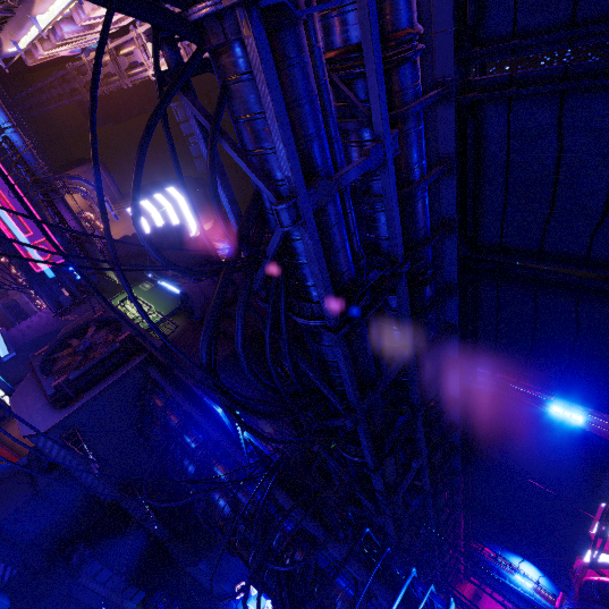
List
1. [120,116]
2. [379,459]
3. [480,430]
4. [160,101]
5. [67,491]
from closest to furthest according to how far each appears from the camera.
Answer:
[160,101] → [379,459] → [480,430] → [67,491] → [120,116]

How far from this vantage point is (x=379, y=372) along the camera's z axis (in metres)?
10.5

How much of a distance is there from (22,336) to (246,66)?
1434 inches

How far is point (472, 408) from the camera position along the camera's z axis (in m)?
13.4

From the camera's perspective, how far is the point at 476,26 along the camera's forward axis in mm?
6403

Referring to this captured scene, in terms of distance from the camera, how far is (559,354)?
9.71 m

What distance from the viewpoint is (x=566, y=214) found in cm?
752

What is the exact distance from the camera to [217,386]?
636 centimetres

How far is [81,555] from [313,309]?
67.9 ft

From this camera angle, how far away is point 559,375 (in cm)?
1014

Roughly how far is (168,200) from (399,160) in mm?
60168

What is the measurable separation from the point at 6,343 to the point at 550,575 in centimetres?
3569

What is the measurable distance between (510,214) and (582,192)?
1.38 metres

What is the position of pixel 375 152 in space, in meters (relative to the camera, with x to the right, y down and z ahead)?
(1.19, -2.56, 5.97)

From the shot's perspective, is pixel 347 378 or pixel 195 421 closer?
pixel 347 378

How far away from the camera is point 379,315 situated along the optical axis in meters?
9.79

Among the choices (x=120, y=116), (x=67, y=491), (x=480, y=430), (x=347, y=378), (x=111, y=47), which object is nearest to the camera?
(x=347, y=378)

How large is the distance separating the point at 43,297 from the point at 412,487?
31819 millimetres

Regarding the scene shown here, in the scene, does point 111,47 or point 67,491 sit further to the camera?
point 111,47

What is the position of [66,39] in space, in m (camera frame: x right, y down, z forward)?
(-11.51, -12.84, 16.65)

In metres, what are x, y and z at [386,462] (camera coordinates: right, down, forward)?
(2.33, 4.48, 10.70)

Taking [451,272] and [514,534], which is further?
[514,534]

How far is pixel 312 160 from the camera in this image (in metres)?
5.35
